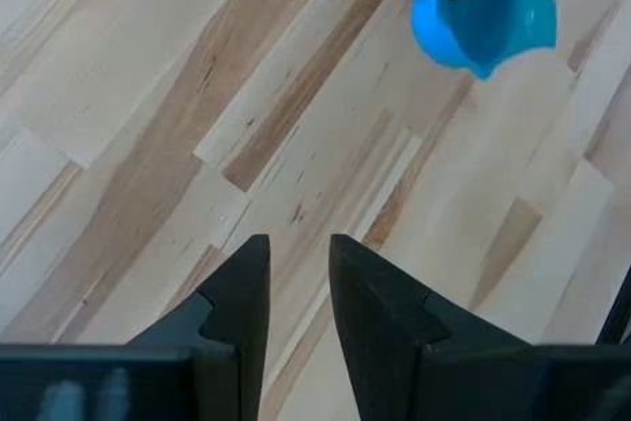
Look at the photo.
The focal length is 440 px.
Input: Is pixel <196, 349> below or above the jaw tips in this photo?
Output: below
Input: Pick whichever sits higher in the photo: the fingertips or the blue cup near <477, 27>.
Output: the blue cup near <477, 27>
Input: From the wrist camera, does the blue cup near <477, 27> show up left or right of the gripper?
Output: right
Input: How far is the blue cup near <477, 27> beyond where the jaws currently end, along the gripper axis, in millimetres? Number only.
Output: 136
